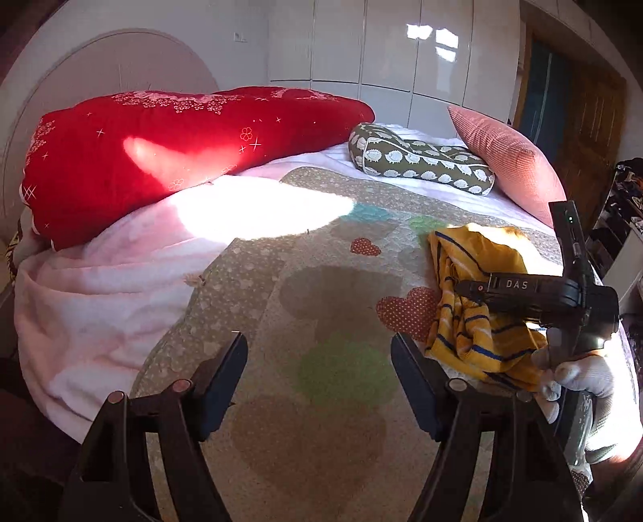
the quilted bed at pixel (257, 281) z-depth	30 cm
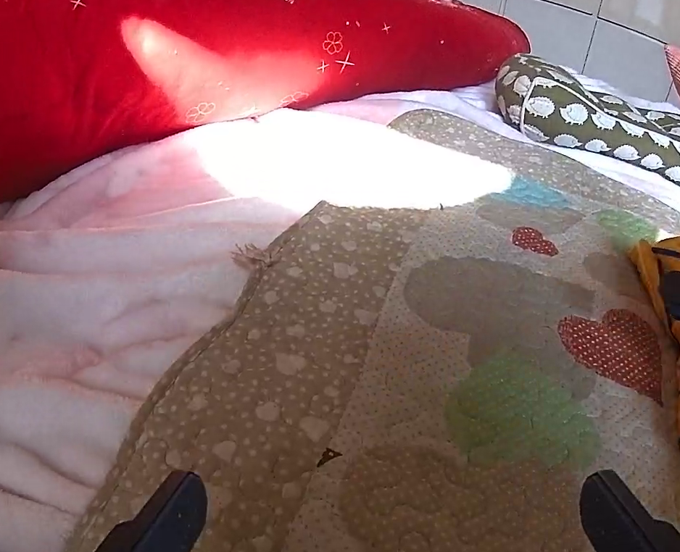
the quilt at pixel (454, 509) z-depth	18 cm
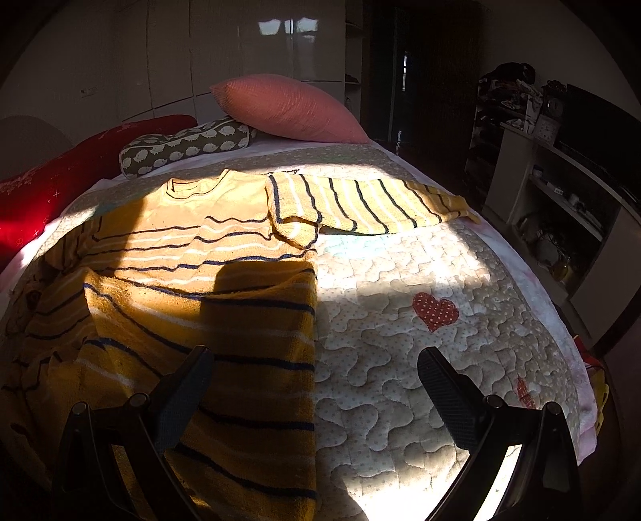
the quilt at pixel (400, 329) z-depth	19 cm
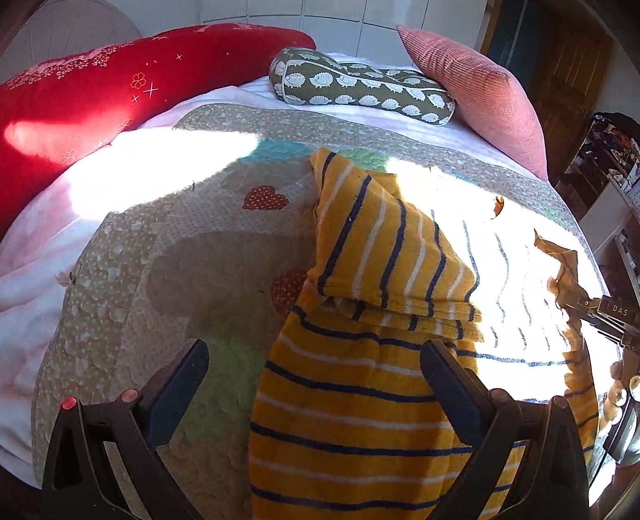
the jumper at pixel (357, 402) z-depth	15 cm
